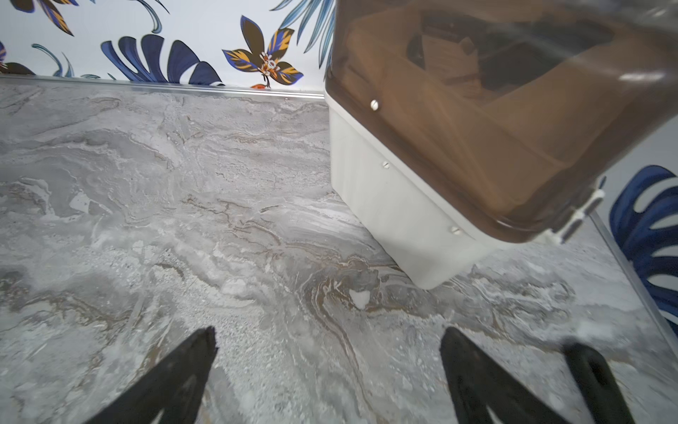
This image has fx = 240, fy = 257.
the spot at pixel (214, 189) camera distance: 31.2 centimeters
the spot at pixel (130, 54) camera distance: 42.6 centimeters
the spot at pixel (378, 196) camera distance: 22.2 centimeters
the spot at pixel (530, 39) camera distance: 9.8 centimeters
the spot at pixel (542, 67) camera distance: 9.8 centimeters
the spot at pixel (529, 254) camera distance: 27.3 centimeters
